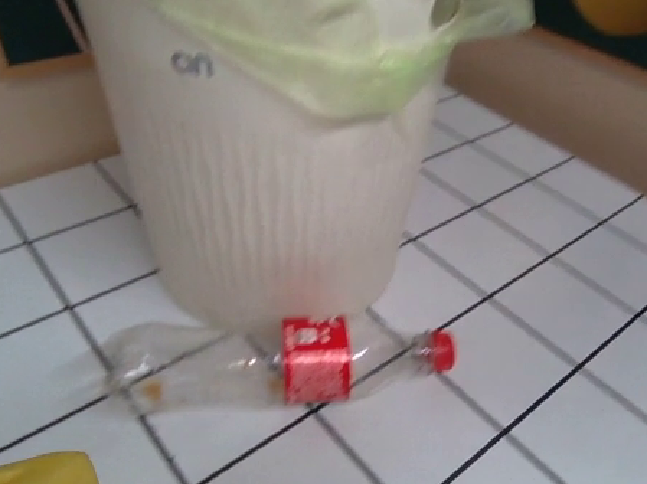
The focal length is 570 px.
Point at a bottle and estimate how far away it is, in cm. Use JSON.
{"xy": [330, 360], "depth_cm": 38.5}
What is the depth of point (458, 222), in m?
0.603
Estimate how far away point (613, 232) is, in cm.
61.8
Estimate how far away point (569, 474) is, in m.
0.400
